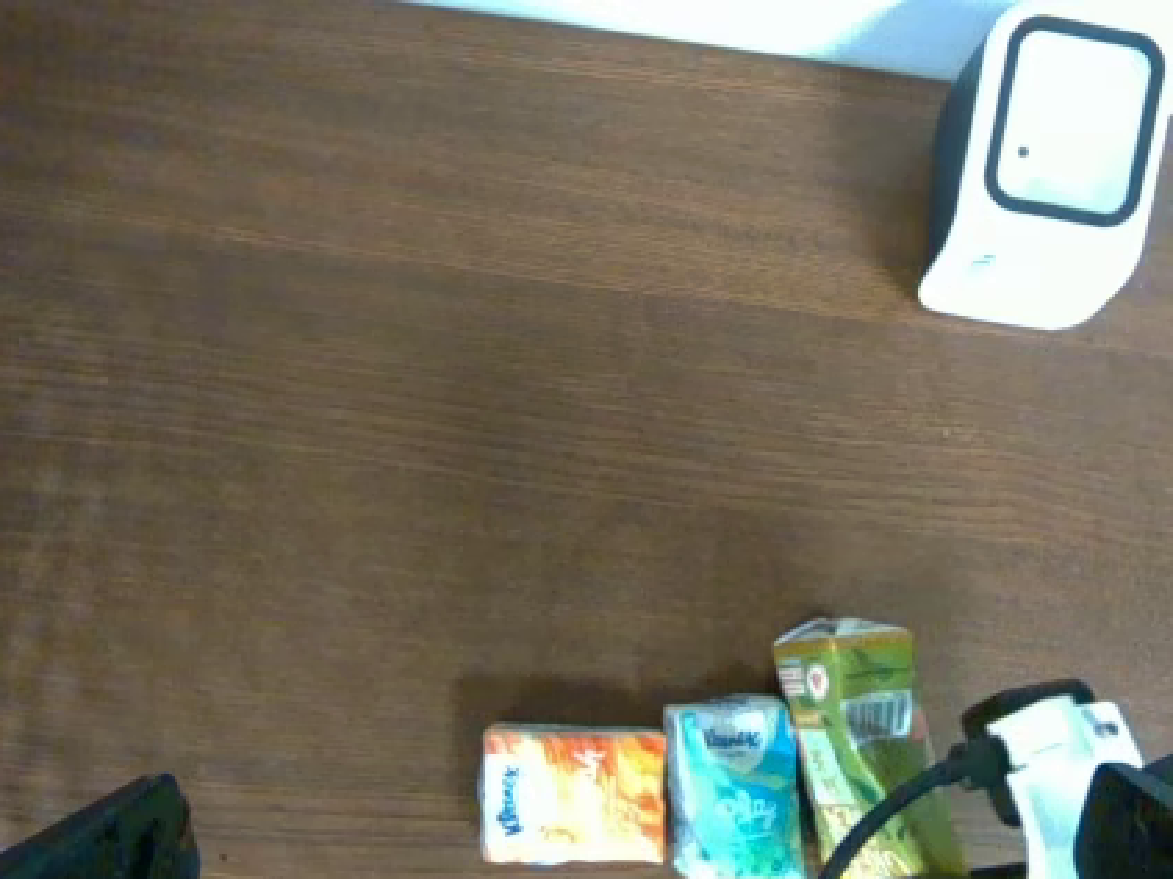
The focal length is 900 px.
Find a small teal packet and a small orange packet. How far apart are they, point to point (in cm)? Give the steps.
Small teal packet: at (730, 761), depth ≈ 36.9 cm
Small orange packet: at (569, 777), depth ≈ 36.4 cm
Gap in the image plane ≈ 6.6 cm
Depth gap = 36.9 - 36.4 = 0.5 cm
Total distance = sqrt(gap in the image plane^2 + depth gap^2) = sqrt(6.6^2 + 0.5^2) = 6.6 cm
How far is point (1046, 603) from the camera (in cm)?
43.2
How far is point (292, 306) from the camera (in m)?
0.428
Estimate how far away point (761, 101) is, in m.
0.478
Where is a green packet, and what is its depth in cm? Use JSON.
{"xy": [847, 669], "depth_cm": 36.3}
